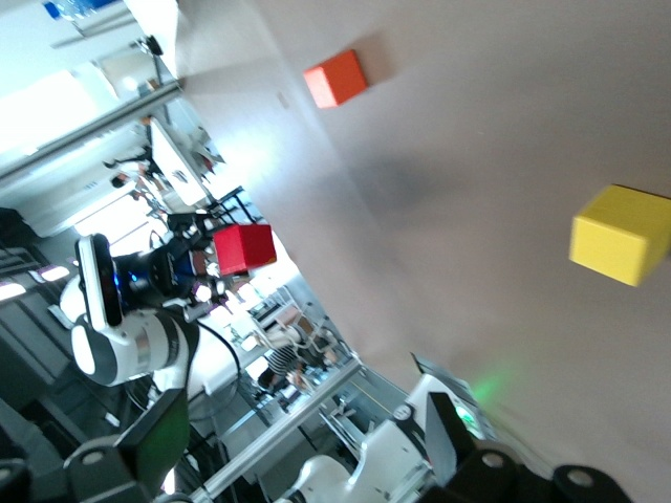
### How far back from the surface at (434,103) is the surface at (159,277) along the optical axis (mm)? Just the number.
74

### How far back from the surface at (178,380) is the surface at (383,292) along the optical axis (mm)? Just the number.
364

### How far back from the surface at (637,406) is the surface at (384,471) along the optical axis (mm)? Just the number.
321

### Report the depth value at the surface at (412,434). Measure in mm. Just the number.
821

